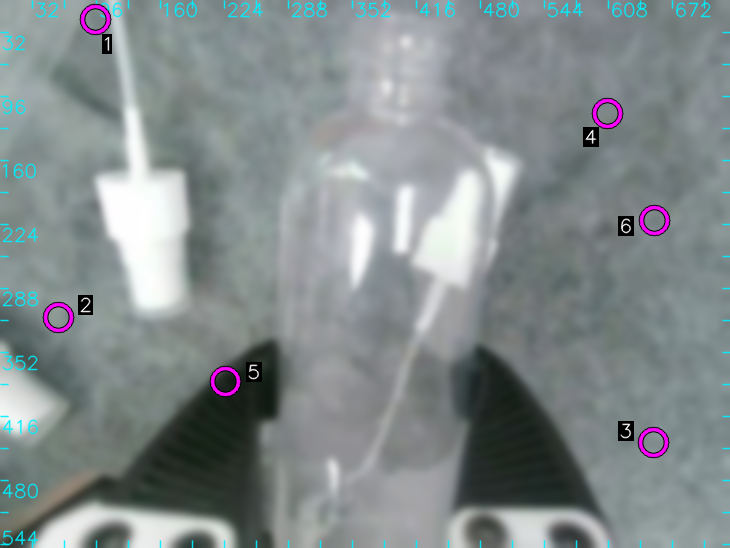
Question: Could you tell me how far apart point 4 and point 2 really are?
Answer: 0.201 metres.

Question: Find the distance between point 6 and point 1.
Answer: 0.200 metres.

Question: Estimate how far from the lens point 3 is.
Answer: 0.211 metres.

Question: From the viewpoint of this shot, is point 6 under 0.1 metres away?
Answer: No.

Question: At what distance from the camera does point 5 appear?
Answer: 0.112 metres.

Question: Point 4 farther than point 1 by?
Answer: 0.024 metres.

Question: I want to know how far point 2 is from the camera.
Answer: 0.174 metres.

